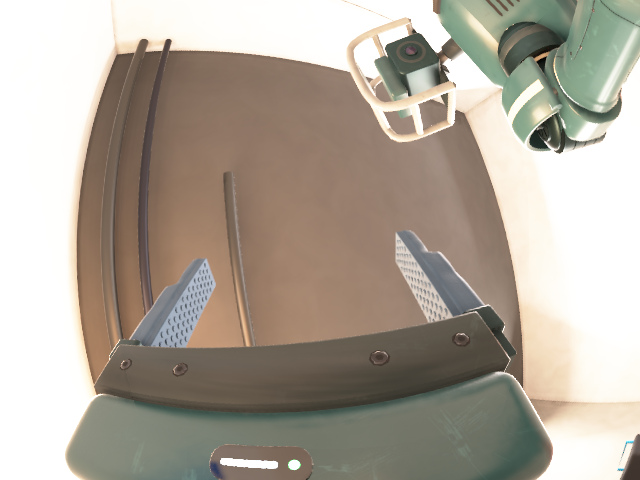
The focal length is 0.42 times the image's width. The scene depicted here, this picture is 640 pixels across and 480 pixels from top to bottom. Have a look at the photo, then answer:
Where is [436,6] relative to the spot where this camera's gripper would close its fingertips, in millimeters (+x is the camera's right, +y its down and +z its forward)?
(189, -367, 115)

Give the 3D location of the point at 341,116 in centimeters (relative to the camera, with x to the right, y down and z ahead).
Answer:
(21.5, -123.6, 246.8)

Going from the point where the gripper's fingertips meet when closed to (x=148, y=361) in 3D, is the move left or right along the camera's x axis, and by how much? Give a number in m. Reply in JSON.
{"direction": "left", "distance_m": 0.037}

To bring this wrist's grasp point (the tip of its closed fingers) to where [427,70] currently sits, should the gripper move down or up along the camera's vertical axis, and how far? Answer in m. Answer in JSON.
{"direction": "up", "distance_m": 0.306}

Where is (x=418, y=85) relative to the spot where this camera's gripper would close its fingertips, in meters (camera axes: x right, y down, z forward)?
(0.195, -0.300, 0.265)

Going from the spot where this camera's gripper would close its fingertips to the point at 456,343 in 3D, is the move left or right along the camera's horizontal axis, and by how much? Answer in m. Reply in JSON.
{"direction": "right", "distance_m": 0.044}

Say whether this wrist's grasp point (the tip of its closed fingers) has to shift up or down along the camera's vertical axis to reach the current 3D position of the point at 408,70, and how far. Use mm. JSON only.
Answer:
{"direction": "up", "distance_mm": 300}

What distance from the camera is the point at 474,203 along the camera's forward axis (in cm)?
315.3

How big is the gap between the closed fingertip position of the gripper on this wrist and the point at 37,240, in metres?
1.53

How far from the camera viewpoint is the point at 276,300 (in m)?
1.80

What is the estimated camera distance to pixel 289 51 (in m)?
2.28

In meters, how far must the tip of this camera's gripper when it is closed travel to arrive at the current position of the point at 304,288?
1.79

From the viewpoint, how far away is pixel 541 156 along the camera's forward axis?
271.8cm

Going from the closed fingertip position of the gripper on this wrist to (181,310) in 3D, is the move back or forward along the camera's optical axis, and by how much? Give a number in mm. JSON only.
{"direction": "back", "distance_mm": 41}

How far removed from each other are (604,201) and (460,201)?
82.73 inches

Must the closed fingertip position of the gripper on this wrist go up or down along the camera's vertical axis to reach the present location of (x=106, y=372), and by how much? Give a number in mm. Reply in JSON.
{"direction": "down", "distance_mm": 27}

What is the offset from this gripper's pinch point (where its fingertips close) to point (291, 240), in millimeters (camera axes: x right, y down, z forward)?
(-198, -8, 1796)

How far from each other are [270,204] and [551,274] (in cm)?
379.7

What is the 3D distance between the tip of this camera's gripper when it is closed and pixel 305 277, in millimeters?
1796

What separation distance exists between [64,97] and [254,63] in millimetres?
1805
